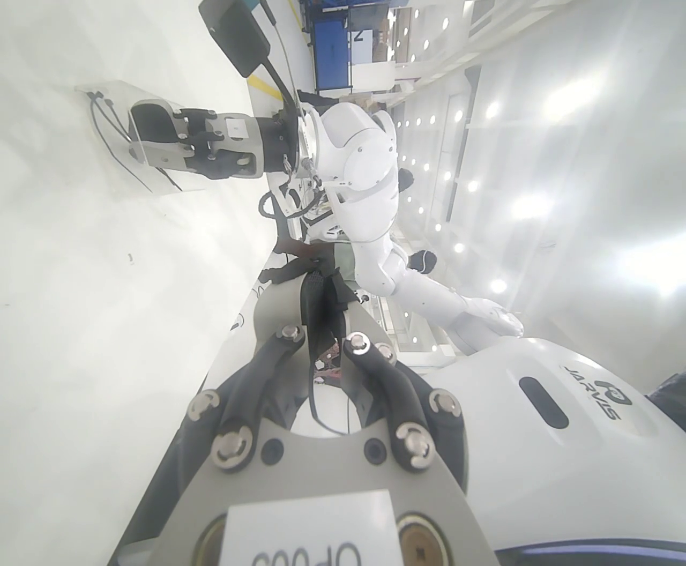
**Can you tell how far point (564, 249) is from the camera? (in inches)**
154.0 in.

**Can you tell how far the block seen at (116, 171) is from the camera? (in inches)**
9.5 in.

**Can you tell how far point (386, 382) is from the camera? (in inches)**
3.0 in.

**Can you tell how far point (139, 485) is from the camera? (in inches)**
9.9 in.

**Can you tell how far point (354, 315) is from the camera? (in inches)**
4.2 in.

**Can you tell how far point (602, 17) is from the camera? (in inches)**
120.8 in.

